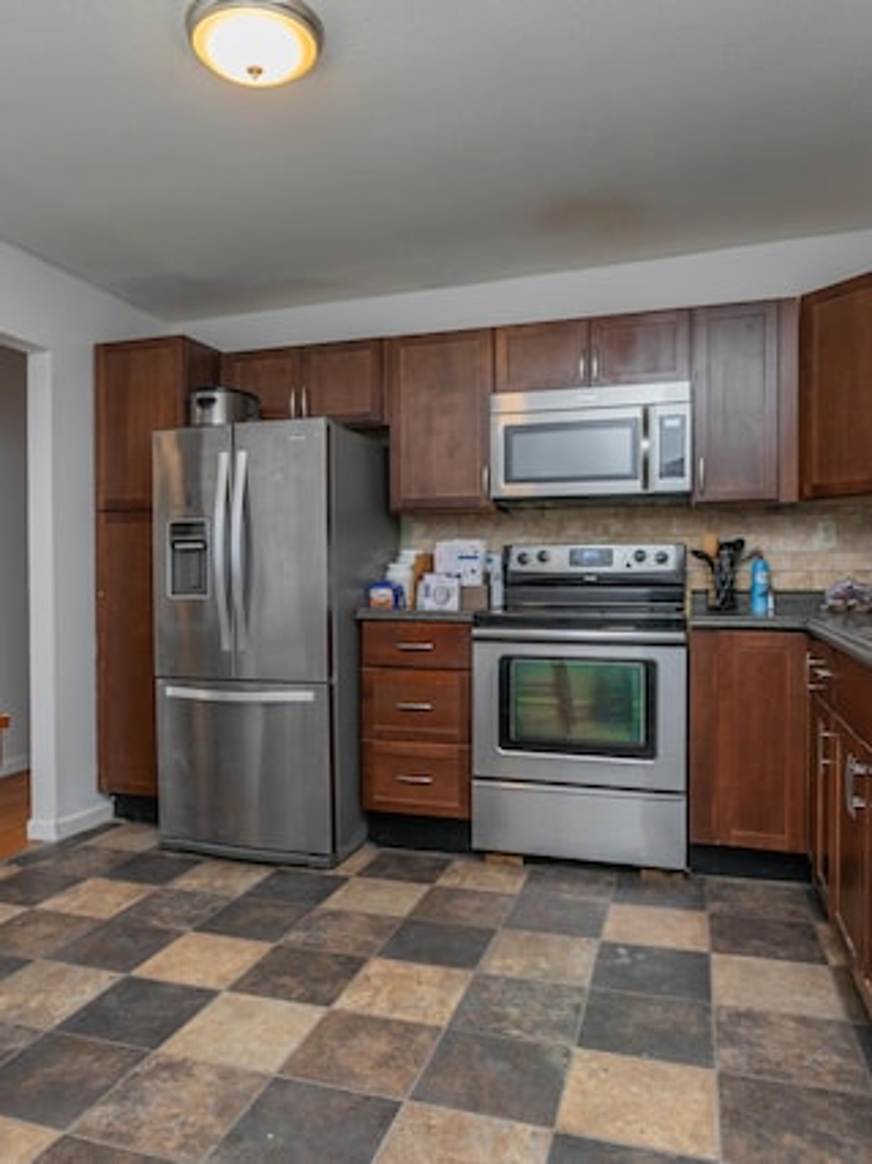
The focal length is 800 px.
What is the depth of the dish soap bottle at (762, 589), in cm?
315.8
